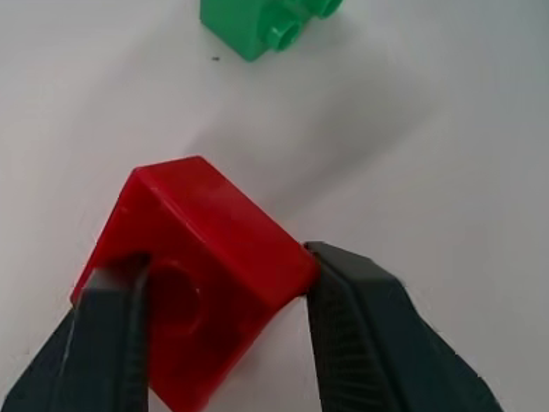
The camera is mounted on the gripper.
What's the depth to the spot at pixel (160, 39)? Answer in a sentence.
Relative to the camera, the spot at pixel (160, 39) sits at a depth of 0.144 metres.
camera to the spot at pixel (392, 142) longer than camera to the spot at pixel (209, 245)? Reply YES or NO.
YES
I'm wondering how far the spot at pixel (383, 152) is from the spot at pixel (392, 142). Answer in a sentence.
The actual distance between the spot at pixel (392, 142) and the spot at pixel (383, 152) is close to 0.004 metres.
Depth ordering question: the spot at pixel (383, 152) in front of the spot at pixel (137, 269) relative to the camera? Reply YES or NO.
NO
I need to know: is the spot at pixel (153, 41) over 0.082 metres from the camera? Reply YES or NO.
YES
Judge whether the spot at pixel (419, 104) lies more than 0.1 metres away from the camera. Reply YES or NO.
YES
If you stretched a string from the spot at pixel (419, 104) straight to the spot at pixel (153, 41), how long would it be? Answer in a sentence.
In the real scene, the spot at pixel (419, 104) and the spot at pixel (153, 41) are separated by 0.070 metres, point to point.
